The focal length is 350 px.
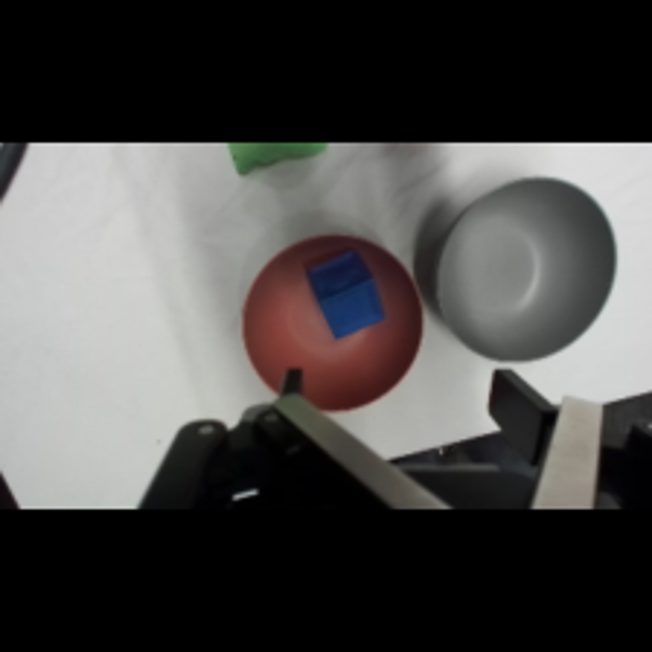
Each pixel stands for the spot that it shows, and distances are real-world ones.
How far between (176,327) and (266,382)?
0.419 ft

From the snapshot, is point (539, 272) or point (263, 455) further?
point (539, 272)

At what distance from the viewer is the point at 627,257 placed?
394 millimetres

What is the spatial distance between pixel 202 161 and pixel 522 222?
335 mm

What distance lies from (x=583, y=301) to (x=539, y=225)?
89 mm

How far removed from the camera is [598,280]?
0.348 meters

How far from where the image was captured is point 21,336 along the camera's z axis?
0.380m

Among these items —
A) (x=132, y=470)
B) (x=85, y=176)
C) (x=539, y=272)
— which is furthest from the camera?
(x=132, y=470)

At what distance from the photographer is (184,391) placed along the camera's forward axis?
404 millimetres

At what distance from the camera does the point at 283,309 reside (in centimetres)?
37.9

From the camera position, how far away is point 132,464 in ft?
1.379

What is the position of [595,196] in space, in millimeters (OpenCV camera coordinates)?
(287, -144, 377)

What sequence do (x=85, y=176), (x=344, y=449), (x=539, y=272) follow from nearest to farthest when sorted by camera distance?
(x=344, y=449) → (x=85, y=176) → (x=539, y=272)

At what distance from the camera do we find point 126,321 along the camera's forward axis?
0.382m

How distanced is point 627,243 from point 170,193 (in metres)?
0.494

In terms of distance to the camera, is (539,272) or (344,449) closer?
(344,449)

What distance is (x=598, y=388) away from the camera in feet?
1.408

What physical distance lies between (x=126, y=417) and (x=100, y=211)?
228 millimetres

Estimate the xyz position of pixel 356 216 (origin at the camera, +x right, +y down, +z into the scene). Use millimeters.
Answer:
(31, -120, 370)

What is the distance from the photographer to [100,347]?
1.270 ft

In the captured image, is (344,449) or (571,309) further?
(571,309)

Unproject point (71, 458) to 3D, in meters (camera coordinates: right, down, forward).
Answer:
(-0.301, 0.151, 0.414)

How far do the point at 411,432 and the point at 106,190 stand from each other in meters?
0.425
